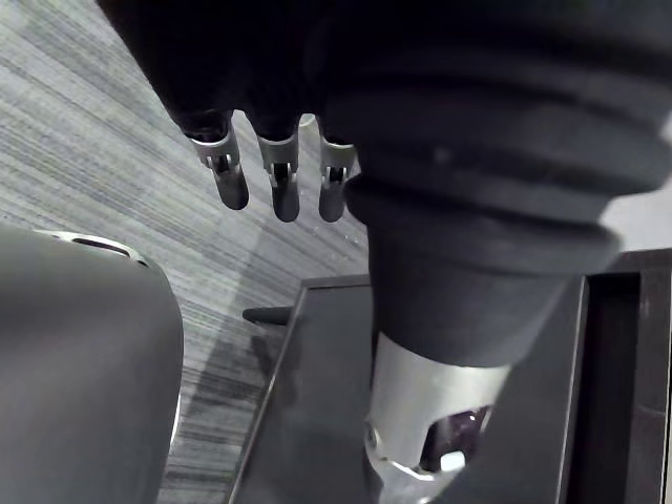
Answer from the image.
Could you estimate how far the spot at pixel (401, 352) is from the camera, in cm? 7.0cm
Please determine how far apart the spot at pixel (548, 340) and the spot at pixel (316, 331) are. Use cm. 30.5cm
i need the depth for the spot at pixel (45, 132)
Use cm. 47.2cm
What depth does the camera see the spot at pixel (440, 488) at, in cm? 8.8cm
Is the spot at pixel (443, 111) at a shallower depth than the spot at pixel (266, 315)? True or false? True
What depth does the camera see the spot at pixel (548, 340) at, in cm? 23.6cm
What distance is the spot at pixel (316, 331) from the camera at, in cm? 46.8cm
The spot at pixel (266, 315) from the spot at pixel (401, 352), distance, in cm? 57.4cm
